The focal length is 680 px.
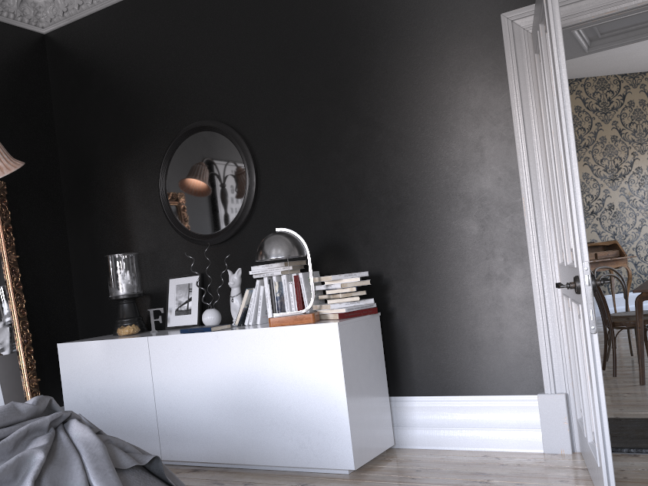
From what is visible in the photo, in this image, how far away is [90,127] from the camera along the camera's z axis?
5.71m

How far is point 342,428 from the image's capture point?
150 inches

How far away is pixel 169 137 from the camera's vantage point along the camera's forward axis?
17.3 feet

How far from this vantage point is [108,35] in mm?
5582

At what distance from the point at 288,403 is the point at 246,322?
2.45 feet

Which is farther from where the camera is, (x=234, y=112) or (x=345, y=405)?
(x=234, y=112)

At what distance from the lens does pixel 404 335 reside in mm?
4332

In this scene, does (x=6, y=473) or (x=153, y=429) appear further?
(x=153, y=429)

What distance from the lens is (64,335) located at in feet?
18.7

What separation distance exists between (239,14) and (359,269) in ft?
6.69

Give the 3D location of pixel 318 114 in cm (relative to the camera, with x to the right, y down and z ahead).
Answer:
(-4, -86, 462)

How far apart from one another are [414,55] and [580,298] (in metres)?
2.04

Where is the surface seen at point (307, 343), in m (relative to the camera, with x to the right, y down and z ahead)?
(-0.10, 0.58, 3.92)

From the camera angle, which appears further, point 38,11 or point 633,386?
point 38,11

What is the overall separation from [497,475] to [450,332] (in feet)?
3.06

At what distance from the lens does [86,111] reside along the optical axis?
5.73m

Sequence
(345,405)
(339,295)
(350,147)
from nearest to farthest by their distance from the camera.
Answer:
(345,405), (339,295), (350,147)

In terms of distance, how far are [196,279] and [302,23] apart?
1994mm

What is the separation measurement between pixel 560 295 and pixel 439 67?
154 cm

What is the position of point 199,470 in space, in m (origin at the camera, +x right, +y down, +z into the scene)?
(-0.81, 1.47, 4.32)

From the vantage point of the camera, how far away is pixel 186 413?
14.4 feet

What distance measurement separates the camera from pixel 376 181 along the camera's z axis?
442cm

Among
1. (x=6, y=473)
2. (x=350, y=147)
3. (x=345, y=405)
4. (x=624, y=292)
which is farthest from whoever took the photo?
(x=624, y=292)
